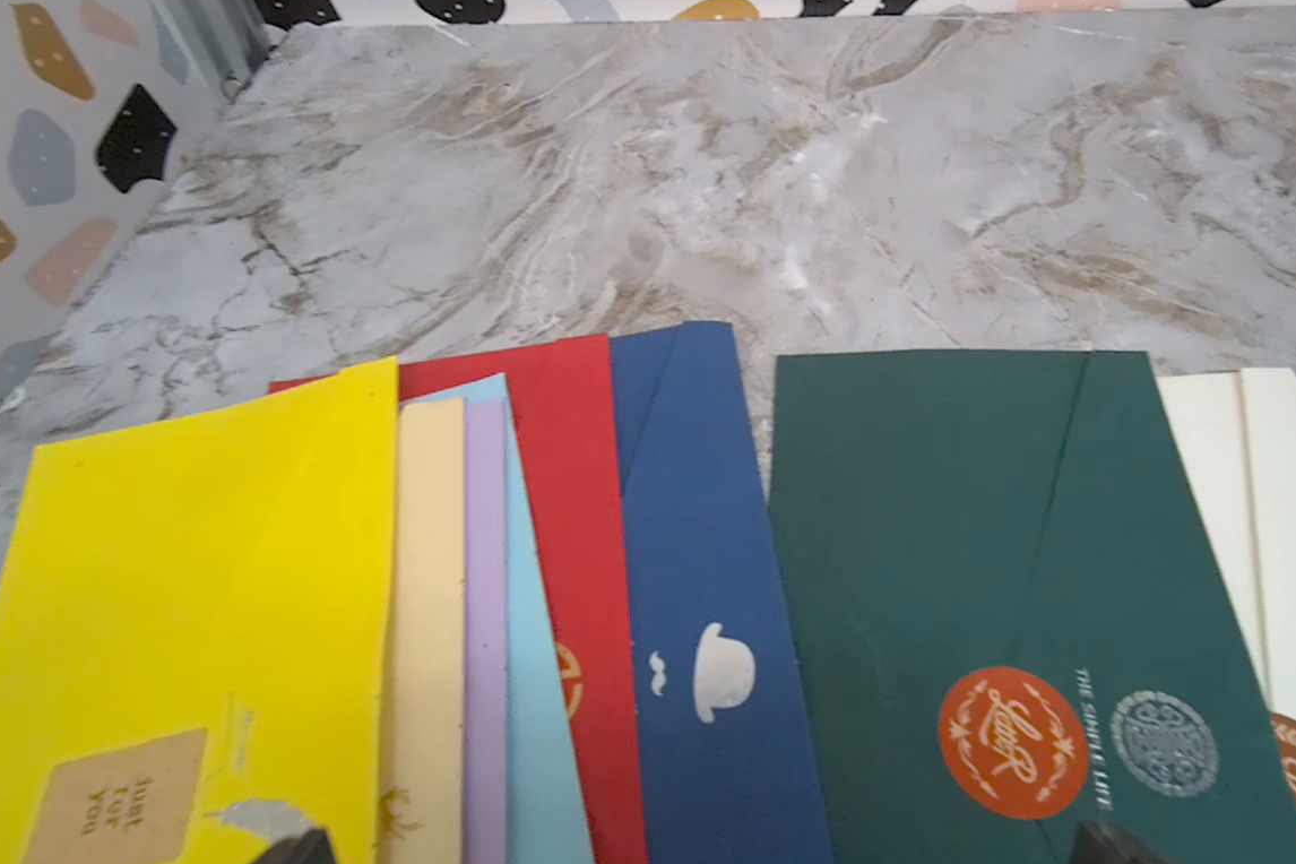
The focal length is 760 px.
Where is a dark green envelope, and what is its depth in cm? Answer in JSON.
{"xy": [983, 509], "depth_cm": 20.2}
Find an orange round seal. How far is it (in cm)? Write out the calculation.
Position in the image: (1013, 735)
Edge pixels: (941, 743), (1086, 743)
Apparent size = 1086 − 941 = 145 px
True size ≈ 3.1 cm
Distance = focal length × true size ÷ apparent size = 760 × 3.1 ÷ 145 = 16.2 cm
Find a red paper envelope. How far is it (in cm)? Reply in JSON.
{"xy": [561, 372], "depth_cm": 23.8}
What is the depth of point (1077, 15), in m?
0.383
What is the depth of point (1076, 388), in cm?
22.5
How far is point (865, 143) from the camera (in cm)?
32.1
